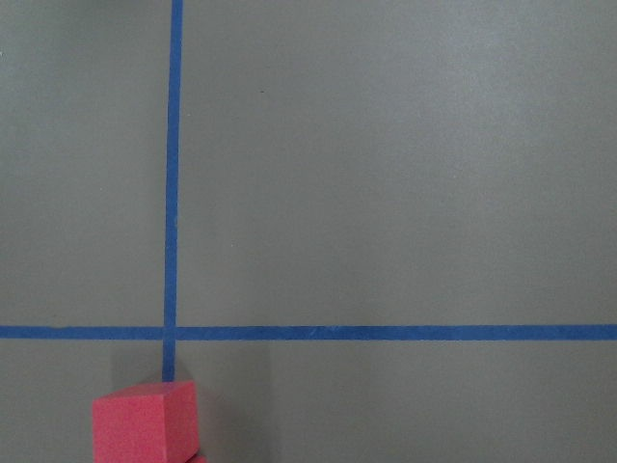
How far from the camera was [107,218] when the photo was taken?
35.9 centimetres

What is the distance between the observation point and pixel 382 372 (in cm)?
30.9

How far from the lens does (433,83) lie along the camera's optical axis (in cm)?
33.0

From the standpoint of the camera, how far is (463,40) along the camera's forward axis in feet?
1.086

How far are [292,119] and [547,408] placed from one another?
0.269 meters

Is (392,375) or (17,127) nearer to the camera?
(392,375)

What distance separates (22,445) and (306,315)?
24.6 cm

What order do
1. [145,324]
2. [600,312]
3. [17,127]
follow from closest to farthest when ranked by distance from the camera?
[600,312], [145,324], [17,127]

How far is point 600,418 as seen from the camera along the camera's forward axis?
0.928 feet

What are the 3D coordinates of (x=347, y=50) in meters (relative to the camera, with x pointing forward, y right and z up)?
(0.345, 0.030, 0.139)

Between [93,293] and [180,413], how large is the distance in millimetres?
123

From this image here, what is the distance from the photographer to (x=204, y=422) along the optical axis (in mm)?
324

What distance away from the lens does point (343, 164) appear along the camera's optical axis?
33.3cm

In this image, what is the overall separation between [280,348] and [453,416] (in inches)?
4.97

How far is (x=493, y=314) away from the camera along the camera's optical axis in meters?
0.302

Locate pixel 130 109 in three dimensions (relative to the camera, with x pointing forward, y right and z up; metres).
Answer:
(0.369, -0.148, 0.100)

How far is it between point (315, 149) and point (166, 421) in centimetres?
21.2

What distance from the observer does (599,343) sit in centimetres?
28.9

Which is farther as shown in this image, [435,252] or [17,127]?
[17,127]

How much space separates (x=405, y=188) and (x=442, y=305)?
0.086 meters

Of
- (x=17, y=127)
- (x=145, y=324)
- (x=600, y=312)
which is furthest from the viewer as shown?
(x=17, y=127)

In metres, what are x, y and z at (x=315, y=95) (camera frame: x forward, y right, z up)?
(0.344, 0.005, 0.104)

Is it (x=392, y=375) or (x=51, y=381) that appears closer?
(x=392, y=375)
